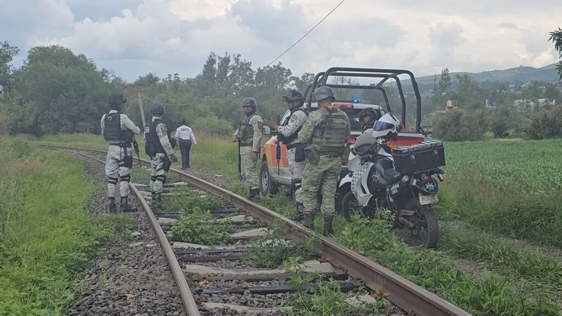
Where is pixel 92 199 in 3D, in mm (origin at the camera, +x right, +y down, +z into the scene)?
(-3801, 835, 11086)

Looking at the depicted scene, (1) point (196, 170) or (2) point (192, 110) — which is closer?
(1) point (196, 170)

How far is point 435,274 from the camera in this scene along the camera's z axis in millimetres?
4941

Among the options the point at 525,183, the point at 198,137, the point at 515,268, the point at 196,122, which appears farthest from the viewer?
the point at 196,122

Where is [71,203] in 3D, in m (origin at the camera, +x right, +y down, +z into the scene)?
(-3.87, 0.84, 10.16)

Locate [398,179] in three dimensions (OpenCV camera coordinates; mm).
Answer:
(1391, 257, 6527)

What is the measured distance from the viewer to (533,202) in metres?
7.65

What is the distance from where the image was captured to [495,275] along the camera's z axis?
17.2ft

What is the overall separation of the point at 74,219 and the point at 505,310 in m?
6.05

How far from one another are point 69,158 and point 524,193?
61.9ft

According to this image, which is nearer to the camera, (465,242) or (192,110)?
(465,242)

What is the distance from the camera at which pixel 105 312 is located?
420cm

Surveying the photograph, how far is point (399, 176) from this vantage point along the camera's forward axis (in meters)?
6.49

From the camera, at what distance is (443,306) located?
148 inches

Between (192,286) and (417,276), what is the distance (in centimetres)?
202

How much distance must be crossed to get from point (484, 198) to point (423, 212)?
2.86 meters

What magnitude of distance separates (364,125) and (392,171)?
148 cm

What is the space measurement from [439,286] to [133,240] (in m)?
3.90

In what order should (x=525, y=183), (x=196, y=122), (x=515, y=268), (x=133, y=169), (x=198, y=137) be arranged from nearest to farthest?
(x=515, y=268) < (x=525, y=183) < (x=133, y=169) < (x=198, y=137) < (x=196, y=122)

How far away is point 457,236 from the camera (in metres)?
6.59

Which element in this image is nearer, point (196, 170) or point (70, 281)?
point (70, 281)

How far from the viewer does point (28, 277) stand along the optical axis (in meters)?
5.04

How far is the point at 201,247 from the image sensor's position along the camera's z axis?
6.41 meters
